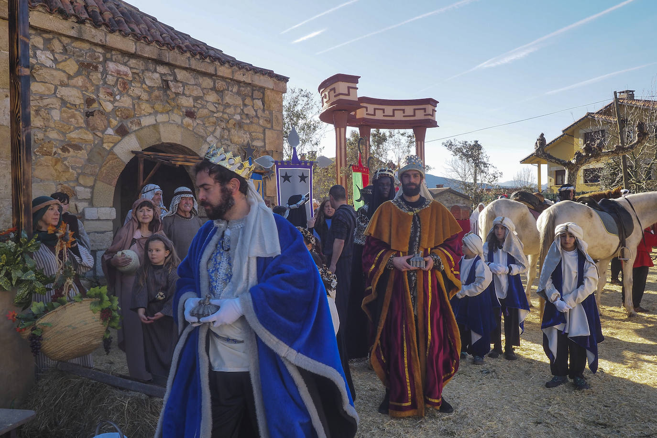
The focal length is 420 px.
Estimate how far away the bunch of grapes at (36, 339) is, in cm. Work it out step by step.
Edge pixels: (38, 328), (34, 355)
Real span ≈ 20.0 cm
Span in pixels = sqrt((38 - 34)^2 + (355 - 328)^2) = 27 px
Distance from the camera = focal length * real span / span in pixels = 420 * 20.0 / 27 = 311.1 cm
